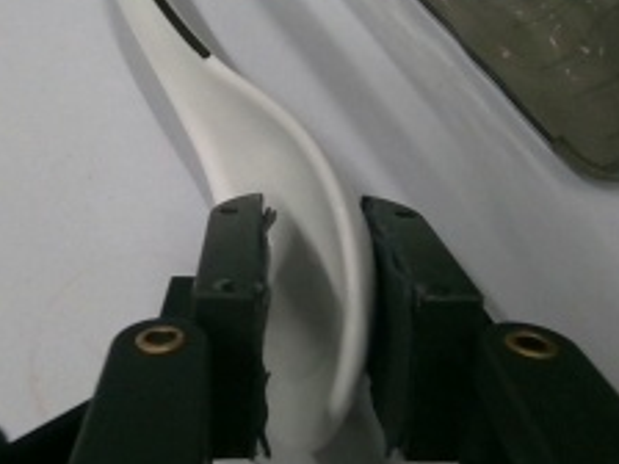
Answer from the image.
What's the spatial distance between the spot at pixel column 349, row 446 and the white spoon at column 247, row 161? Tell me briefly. Around 4.9 cm, point to point.
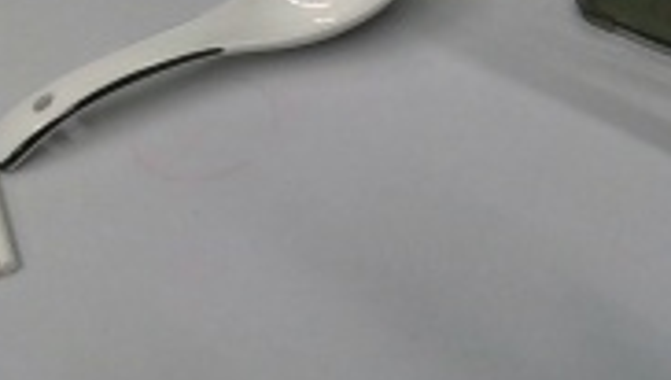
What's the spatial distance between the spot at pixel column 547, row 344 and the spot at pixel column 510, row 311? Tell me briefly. Around 1.0 cm, point to point.
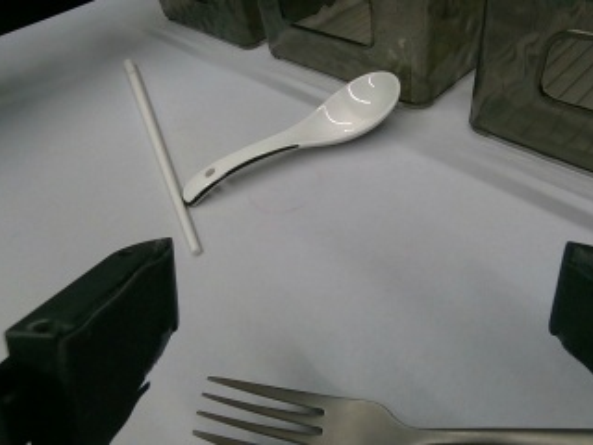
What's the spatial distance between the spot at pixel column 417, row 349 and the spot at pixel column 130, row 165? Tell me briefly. Around 20.6 cm, point to point.
